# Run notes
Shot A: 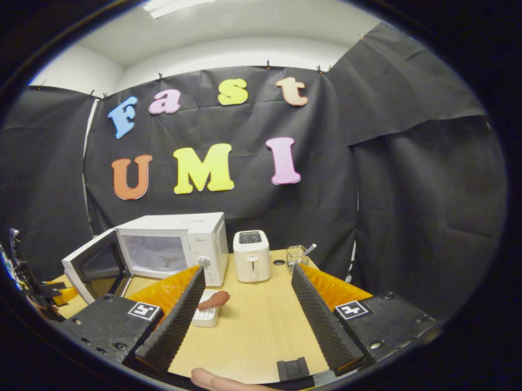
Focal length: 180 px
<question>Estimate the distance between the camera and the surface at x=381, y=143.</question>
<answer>69.3 cm</answer>
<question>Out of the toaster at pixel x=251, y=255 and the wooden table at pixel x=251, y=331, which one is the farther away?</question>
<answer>the toaster</answer>
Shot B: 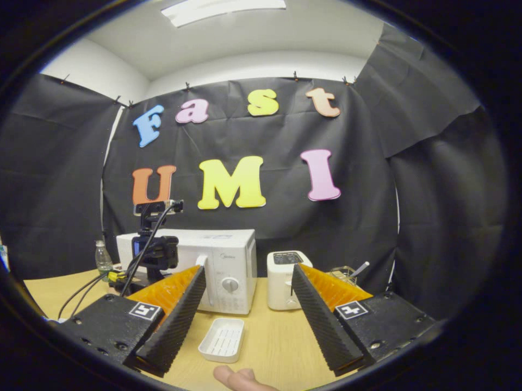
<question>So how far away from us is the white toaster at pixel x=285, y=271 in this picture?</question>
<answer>42.4 cm</answer>
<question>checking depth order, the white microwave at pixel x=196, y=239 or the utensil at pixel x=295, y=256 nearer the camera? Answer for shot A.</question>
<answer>the white microwave</answer>
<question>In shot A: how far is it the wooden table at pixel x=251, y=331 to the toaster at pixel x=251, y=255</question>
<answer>30.0 cm</answer>
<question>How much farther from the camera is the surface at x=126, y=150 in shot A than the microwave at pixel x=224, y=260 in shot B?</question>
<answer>49.0 cm</answer>
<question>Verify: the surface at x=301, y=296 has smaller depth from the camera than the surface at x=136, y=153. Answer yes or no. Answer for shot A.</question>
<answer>yes</answer>
